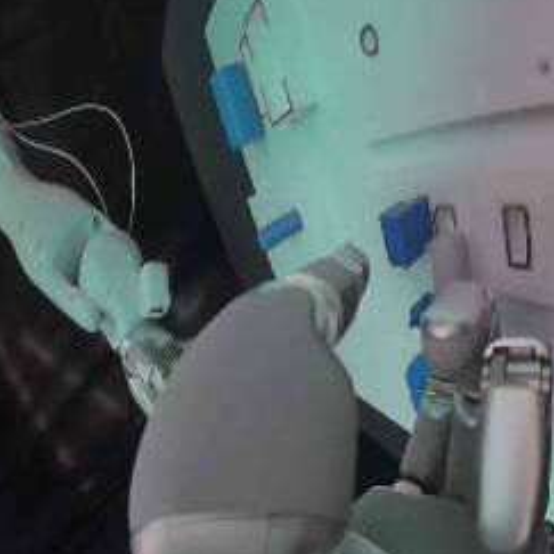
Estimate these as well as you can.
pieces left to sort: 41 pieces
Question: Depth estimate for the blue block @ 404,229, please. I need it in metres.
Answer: Along the camera's viewing axis, the blue block @ 404,229 is 0.130 m out.

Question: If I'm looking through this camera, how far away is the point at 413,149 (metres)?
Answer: The estimated depth of the point at 413,149 from the camera is 0.137 m.

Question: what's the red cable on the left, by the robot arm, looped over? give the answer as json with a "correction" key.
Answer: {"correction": "the cable on the left is white, not red, and it loops over a dark background"}

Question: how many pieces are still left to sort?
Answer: there are 41 pieces left to sort.

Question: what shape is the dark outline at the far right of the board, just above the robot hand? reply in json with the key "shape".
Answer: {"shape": "rectangle"}

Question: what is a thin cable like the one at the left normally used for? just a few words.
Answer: carrying power or signals

